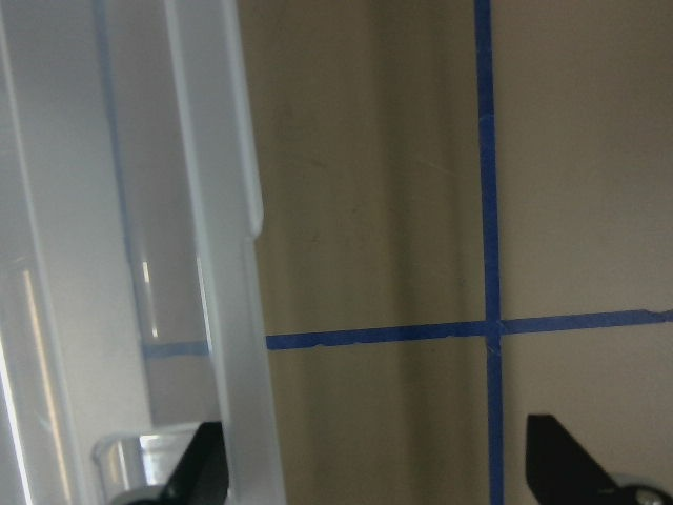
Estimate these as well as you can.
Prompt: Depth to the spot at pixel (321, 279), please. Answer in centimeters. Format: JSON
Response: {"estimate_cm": 31.7}

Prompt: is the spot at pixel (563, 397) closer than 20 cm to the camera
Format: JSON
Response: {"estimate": false}

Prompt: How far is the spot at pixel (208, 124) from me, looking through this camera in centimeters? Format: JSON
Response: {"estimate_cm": 23.4}

